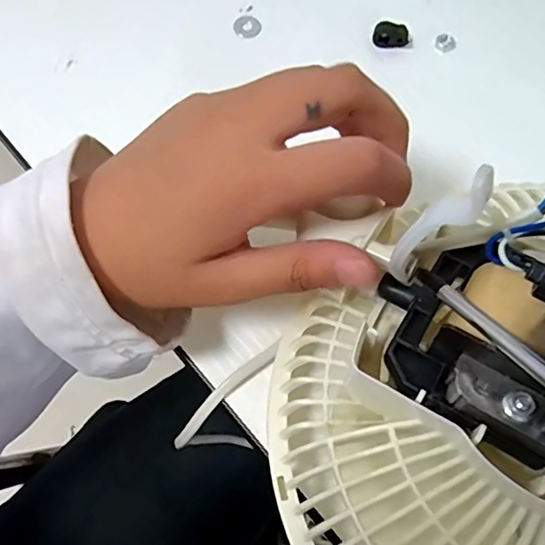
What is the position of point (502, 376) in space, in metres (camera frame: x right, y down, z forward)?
(0.070, 0.032, 0.163)

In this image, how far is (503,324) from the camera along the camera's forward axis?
0.16 meters

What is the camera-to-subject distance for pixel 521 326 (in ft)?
0.53

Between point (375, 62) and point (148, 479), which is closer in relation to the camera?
point (375, 62)

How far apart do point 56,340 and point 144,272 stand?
0.154ft

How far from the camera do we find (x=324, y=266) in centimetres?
17.4

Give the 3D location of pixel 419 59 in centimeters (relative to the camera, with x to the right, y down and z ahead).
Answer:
(8.6, -12.4, 31.1)

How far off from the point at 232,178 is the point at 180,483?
1.028 ft

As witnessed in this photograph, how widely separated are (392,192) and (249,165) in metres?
0.05

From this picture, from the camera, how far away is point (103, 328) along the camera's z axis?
0.652 ft

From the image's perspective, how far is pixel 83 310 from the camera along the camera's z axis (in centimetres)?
19.5

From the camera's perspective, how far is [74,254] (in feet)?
0.61

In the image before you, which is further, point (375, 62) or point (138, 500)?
point (138, 500)

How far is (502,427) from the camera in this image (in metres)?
0.16

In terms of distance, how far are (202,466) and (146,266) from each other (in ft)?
0.91

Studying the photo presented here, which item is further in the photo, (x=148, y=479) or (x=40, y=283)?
(x=148, y=479)

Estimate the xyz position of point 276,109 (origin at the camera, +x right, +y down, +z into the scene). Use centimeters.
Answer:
(0.1, -5.4, 17.8)

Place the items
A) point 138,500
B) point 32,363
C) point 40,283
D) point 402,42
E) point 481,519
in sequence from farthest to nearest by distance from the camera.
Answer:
point 138,500 → point 402,42 → point 32,363 → point 40,283 → point 481,519

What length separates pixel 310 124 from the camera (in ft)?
0.59

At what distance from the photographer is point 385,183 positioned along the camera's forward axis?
0.17m

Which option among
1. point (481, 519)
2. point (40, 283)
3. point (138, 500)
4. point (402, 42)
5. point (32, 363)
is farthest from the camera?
point (138, 500)

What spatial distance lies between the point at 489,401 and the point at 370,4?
0.26m

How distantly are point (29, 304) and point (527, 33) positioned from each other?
1.014ft
